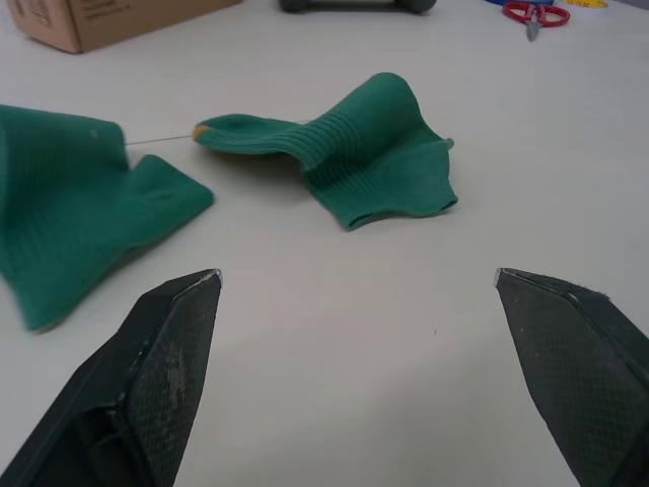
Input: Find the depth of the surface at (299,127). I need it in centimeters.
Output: 21.7
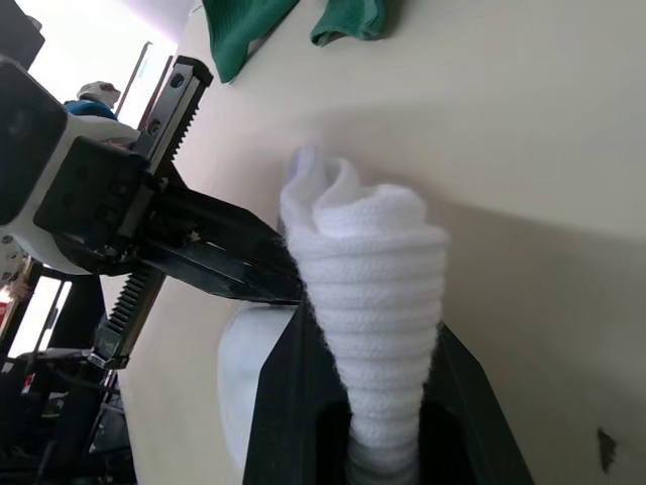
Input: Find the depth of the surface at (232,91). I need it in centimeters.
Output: 37.0
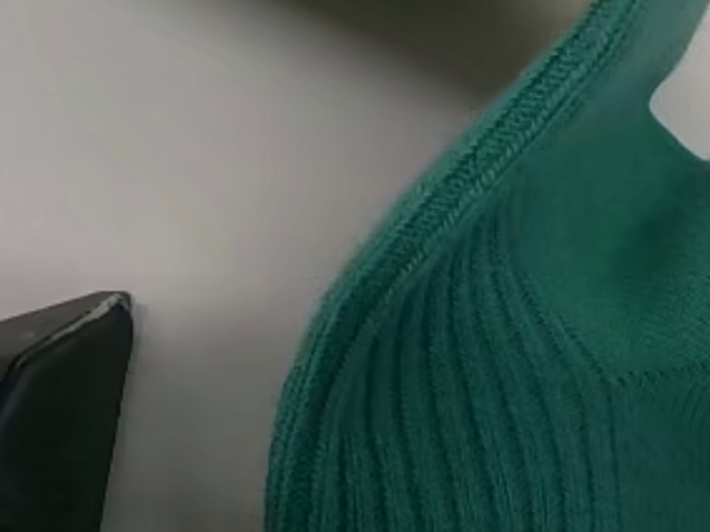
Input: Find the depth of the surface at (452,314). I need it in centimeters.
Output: 9.3
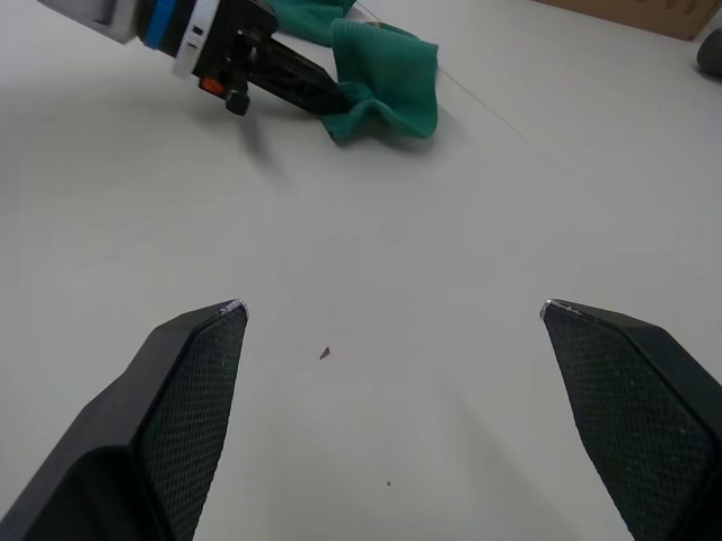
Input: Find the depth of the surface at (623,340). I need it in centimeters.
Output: 7.4
